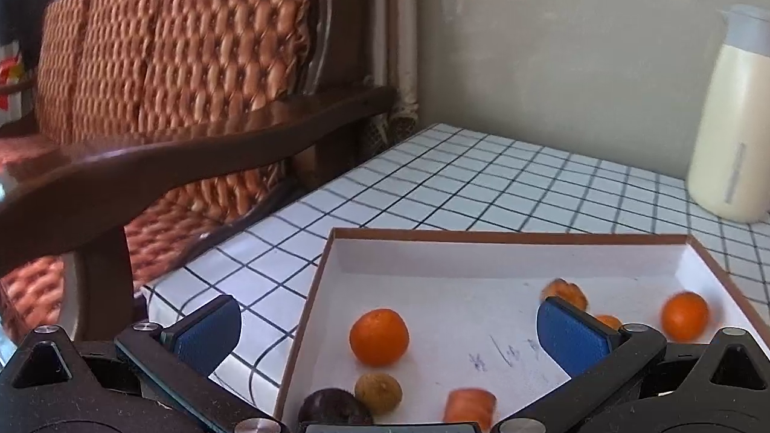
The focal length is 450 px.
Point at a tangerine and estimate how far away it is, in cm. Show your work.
Position in the image: (378, 336)
Edge pixels: (354, 353), (405, 322)
Apparent size = √((405 − 354)² + (353 − 322)²) = 60 px
Actual size ≈ 4.0 cm
Distance from the camera = focal length × actual size ÷ apparent size = 450 × 4.0 ÷ 60 = 30.0 cm
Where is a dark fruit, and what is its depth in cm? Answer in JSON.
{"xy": [328, 407], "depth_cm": 22.9}
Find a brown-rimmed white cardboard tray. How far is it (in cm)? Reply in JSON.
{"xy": [466, 292], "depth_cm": 36.6}
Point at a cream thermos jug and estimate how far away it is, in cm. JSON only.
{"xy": [747, 110], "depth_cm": 41.5}
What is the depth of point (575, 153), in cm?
70.6
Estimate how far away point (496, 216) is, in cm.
49.0
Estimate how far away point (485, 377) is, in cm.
28.3
